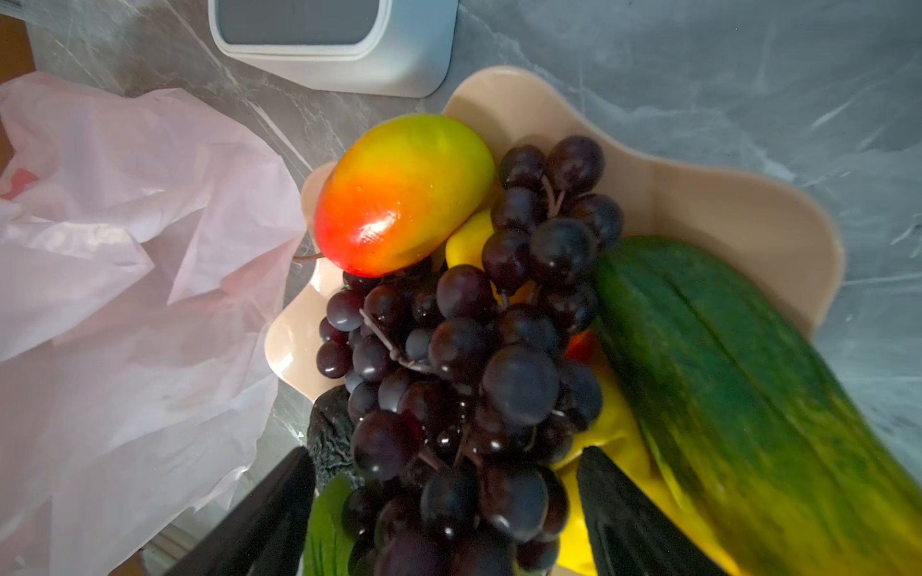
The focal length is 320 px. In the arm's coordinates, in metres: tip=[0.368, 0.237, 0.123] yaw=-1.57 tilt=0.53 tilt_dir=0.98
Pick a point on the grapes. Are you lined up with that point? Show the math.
Grapes: at (464, 373)
Where the gripper would land: (453, 465)
Error right in the image: about 0.003 m
Error up in the image: about 0.027 m
Image right, in the arm's axes = (cos(yaw), sin(yaw)) = (cos(-1.57), sin(-1.57)) = (0.001, -1.000)
Image up, in the arm's axes = (-sin(yaw), cos(yaw)) = (1.000, 0.001)
Move = error right * image right + error up * image up = 0.003 * (0.001, -1.000) + 0.027 * (1.000, 0.001) = (0.027, -0.003) m
New position = tip + move = (0.368, 0.237) + (0.027, -0.003) = (0.395, 0.234) m
Length of the move = sqrt(0.027^2 + (-0.003)^2) = 0.027 m
Lined up (within 0.02 m)? 0.027 >= 0.02, so no
